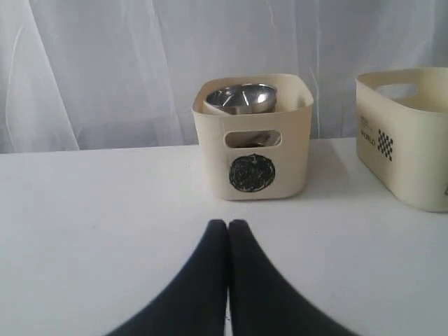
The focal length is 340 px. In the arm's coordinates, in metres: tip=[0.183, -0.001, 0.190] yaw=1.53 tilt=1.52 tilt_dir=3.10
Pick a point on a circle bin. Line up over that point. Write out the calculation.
Circle bin: at (259, 173)
Going straight down, the gripper lands: below the image
Error right in the image ≈ 0.043 m
Error up in the image ≈ 0.345 m
Image right, in the arm's axes = (cos(yaw), sin(yaw)) = (cos(1.53), sin(1.53)) = (0.041, 0.999)
Image up, in the arm's axes = (-sin(yaw), cos(yaw)) = (-0.999, 0.041)
Move = error right * image right + error up * image up = 0.043 * (0.041, 0.999) + 0.345 * (-0.999, 0.041) = (-0.343, 0.057) m
Goal = tip + move = (0.183, -0.001) + (-0.343, 0.057) = (-0.160, 0.056) m
Length of the move = sqrt((-0.343)^2 + 0.057^2) = 0.348 m
Lined up already (within 0.02 m)? 0.348 >= 0.02, so no
